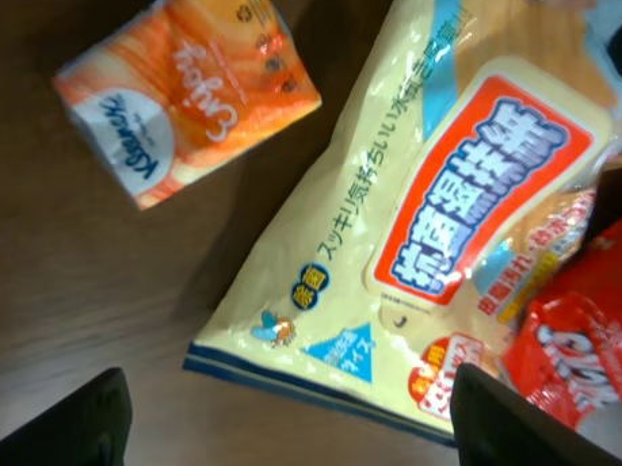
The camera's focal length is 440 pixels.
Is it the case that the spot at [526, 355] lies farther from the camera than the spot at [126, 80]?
Yes
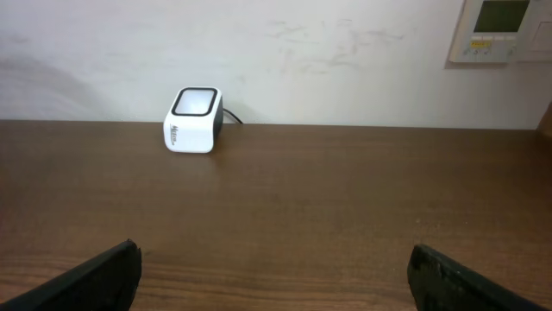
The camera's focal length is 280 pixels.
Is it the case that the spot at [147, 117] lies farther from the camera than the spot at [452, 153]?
Yes
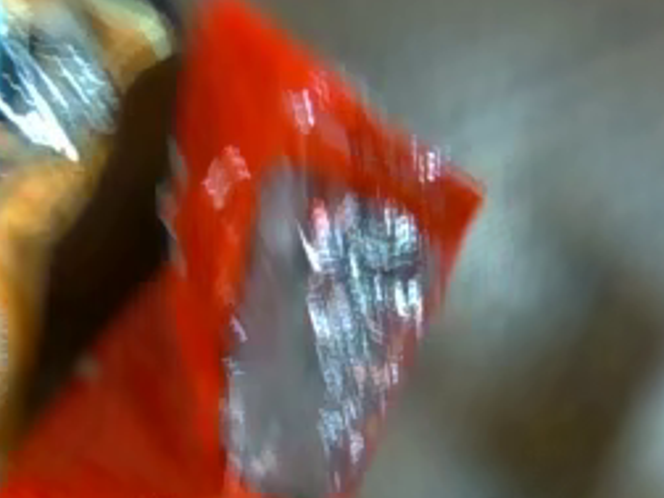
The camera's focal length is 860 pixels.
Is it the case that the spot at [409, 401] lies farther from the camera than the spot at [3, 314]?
Yes
